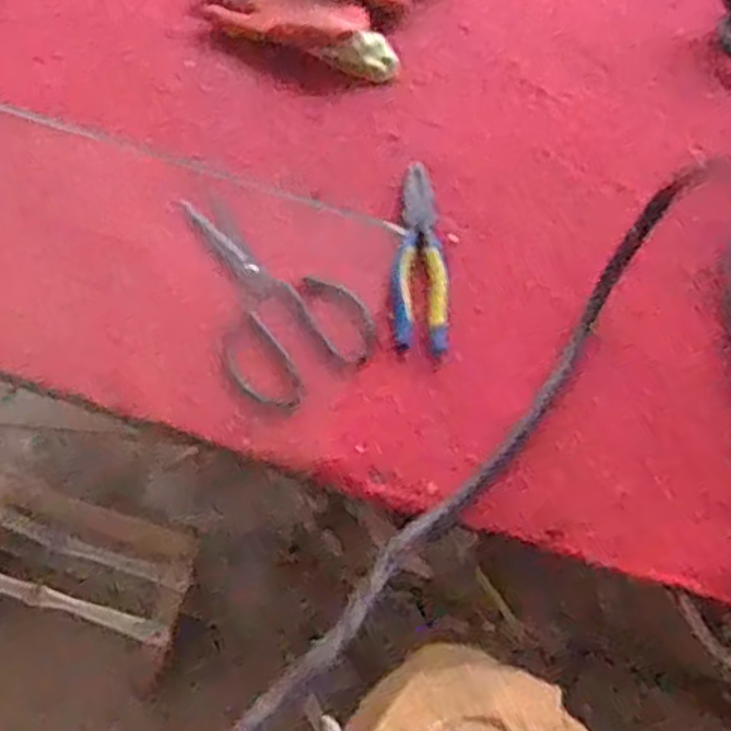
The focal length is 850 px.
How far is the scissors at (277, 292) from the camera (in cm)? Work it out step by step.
Edge pixels: (178, 204), (377, 330)
Actual size across the view ≈ 22.0 cm
Size in pixels = √((377 - 178)² + (330 - 204)²) = 236 px
Distance from the camera = focal length × actual size / size in pixels = 850 × 22.0 / 236 = 79.2 cm
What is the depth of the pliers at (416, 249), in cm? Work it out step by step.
Edge pixels: (410, 165), (410, 348)
Actual size across the view ≈ 17.3 cm
Size in pixels = 348 - 165 = 183 px
Distance from the camera = focal length × actual size / size in pixels = 850 × 17.3 / 183 = 80.4 cm
